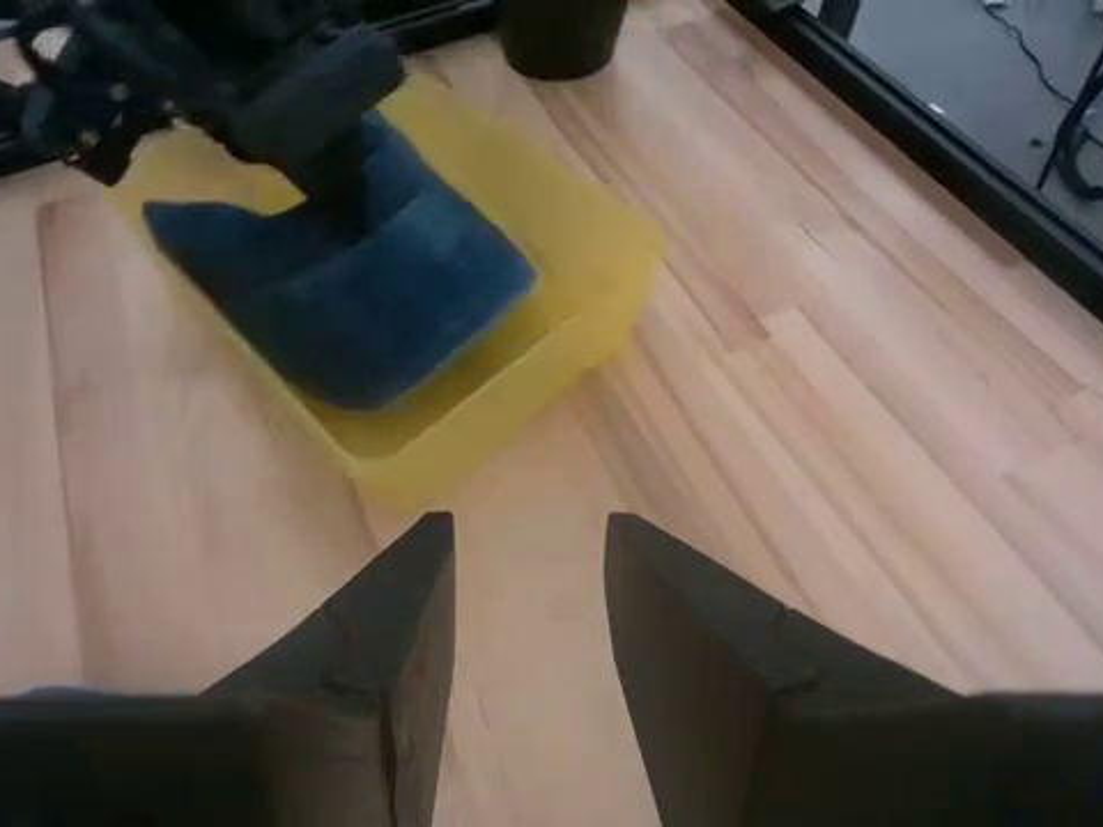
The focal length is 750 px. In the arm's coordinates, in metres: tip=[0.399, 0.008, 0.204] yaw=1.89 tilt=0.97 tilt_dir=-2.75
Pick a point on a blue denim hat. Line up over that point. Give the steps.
Blue denim hat: pixel (357, 290)
Going straight down, the gripper lands at: (547, 781)
Gap right in the image ≈ -0.076 m
Gap up in the image ≈ 0.196 m
Image right, in the arm's axes = (cos(yaw), sin(yaw)) = (cos(1.89), sin(1.89)) = (-0.314, 0.949)
Image up, in the arm's axes = (-sin(yaw), cos(yaw)) = (-0.949, -0.314)
Move = gap right × image right + gap up × image up = -0.076 × (-0.314, 0.949) + 0.196 × (-0.949, -0.314) = (-0.162, -0.134) m
Goal = tip + move = (0.399, 0.008) + (-0.162, -0.134) = (0.237, -0.126) m
Length of the move = √((-0.162)² + (-0.134)²) = 0.210 m
Lined up already (within 0.02 m)? 0.210 ≥ 0.02, so no
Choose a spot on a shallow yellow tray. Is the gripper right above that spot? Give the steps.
Shallow yellow tray: pixel (591, 249)
Going straight down, the gripper lands at: (547, 781)
Gap right in the image ≈ 0.037 m
Gap up in the image ≈ 0.252 m
Image right, in the arm's axes = (cos(yaw), sin(yaw)) = (cos(1.89), sin(1.89)) = (-0.314, 0.949)
Image up, in the arm's axes = (-sin(yaw), cos(yaw)) = (-0.949, -0.314)
Move = gap right × image right + gap up × image up = 0.037 × (-0.314, 0.949) + 0.252 × (-0.949, -0.314) = (-0.251, -0.044) m
Goal = tip + move = (0.399, 0.008) + (-0.251, -0.044) = (0.148, -0.036) m
Length of the move = √((-0.251)² + (-0.044)²) = 0.255 m
Lined up (within 0.02 m)? 0.255 ≥ 0.02, so no
